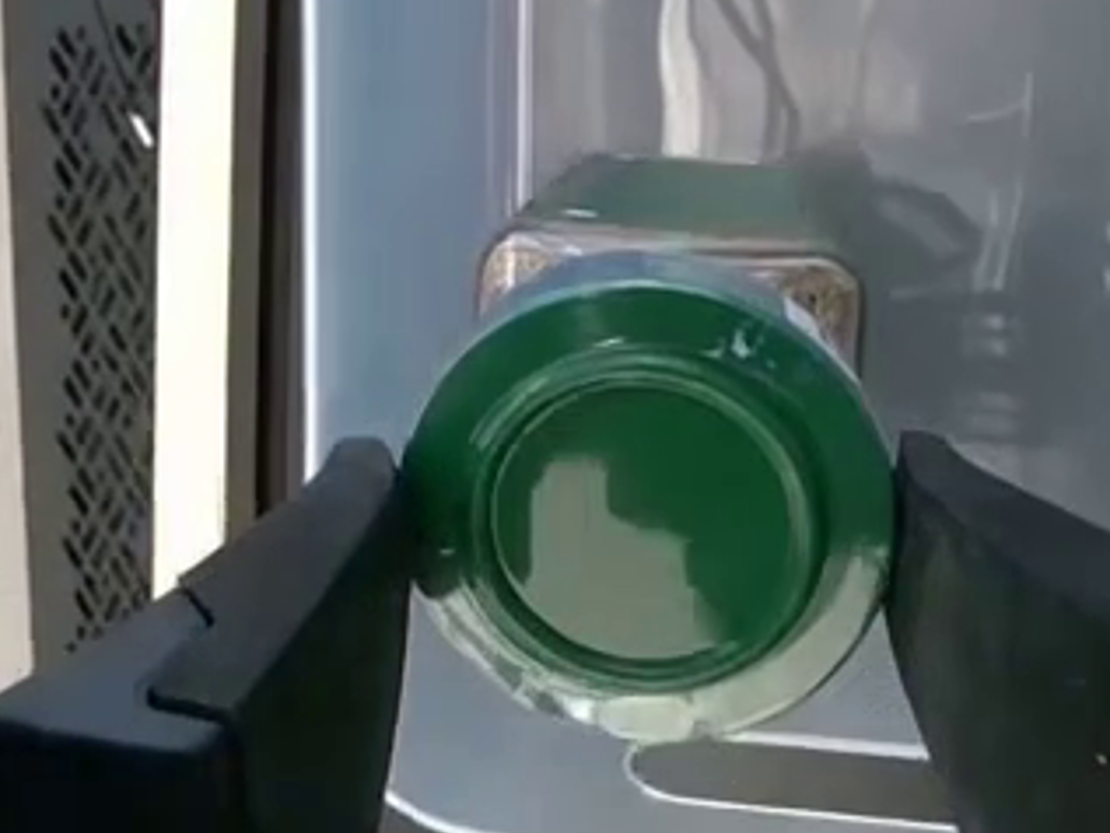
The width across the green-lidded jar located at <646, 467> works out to 1.6 in.
